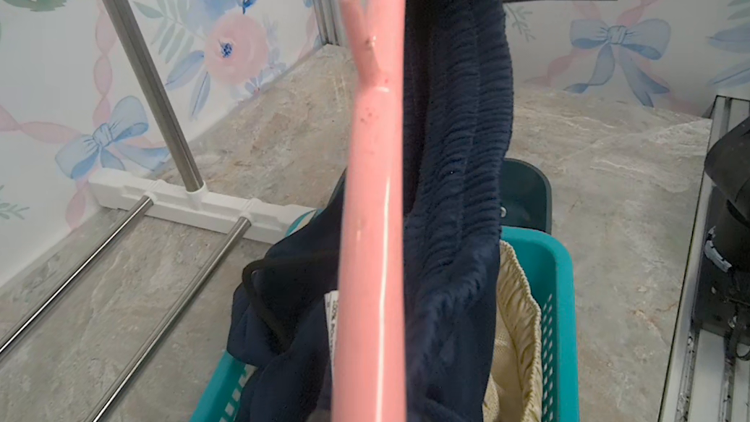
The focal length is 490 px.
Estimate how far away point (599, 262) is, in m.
0.53
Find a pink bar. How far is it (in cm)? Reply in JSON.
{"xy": [371, 365], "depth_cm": 7.6}
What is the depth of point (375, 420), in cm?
7.2
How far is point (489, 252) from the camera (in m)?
0.12
